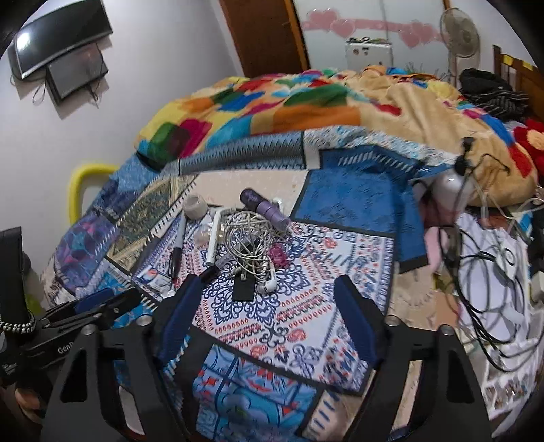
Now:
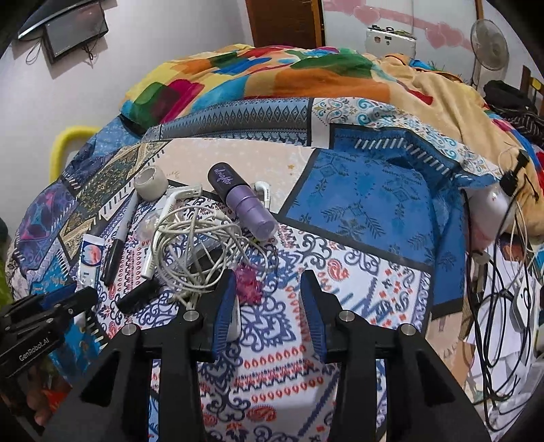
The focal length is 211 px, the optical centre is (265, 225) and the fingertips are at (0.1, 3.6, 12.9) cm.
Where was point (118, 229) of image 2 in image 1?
[174, 241]
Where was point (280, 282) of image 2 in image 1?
[296, 254]
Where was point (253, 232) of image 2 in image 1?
[277, 227]
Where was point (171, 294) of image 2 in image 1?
[227, 273]
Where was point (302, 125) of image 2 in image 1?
[298, 153]
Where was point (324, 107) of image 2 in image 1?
[312, 137]
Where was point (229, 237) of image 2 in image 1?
[265, 230]
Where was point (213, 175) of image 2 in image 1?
[244, 197]
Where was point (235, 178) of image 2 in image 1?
[259, 197]
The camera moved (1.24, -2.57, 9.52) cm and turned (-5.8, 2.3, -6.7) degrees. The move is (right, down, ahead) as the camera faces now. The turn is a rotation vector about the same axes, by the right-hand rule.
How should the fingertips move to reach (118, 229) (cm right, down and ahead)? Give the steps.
Same point in image 1: (174, 241)
Lens distortion: too large to triangulate
Estimated depth ≈ 18.0 cm
Right of the camera ≈ -15.3 cm
Down from the camera ≈ 0.4 cm
Offset = (right, down, depth) - fingertips = (-15.3, 0.4, 18.0) - (0.1, 3.6, 12.9) = (-15.4, -3.2, 5.1) cm
If I closed now, would that point be between the fingertips? no
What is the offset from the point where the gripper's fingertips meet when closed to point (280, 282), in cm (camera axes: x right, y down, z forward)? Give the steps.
Same point in image 1: (296, 254)
Lens distortion: small
Without the rotation = (296, 254) rotated by (5.8, -2.3, 6.7) degrees = (285, 235)
Disparity in y = 235 - 282 = -47 px
Pixels from centre = 235 - 225 = 10 px
Depth = (focal length * move down - pixels from centre * move ahead) / disparity = (211 * (-2.57) - 10 * 9.52) / (-47) = (-542.27 - 95.2) / (-47) = -637.47 / (-47) = 13.6 cm
Right of the camera = (x - centre x) * depth / focal length = (280 - 265) * 13.6 / 211 = 1.0 cm
Down from the camera = (y - centre y) * depth / focal length = (282 - 225) * 13.6 / 211 = 3.7 cm
Offset = (right, down, depth) - fingertips = (1.0, 3.7, 13.6) - (0.1, 3.6, 12.9) = (0.9, 0.1, 0.7) cm
If I closed now, would that point be between the fingertips? maybe
